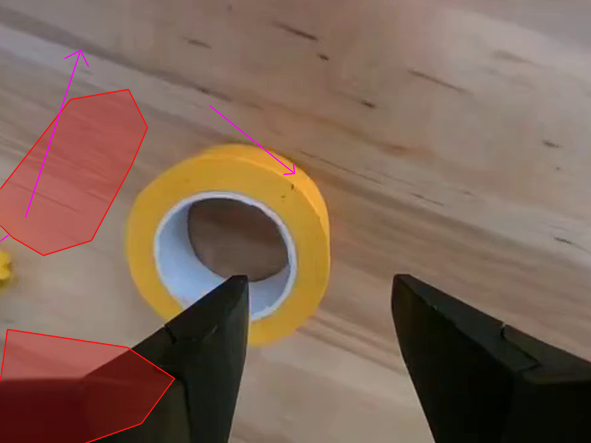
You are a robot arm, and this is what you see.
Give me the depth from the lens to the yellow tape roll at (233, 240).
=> 141 millimeters
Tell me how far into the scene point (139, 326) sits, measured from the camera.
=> 156 millimeters
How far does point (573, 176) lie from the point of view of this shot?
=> 125 millimeters
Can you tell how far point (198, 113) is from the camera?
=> 128 millimeters
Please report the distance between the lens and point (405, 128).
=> 125 millimeters
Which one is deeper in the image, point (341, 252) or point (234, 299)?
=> point (341, 252)
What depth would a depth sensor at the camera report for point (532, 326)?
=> 142 millimeters
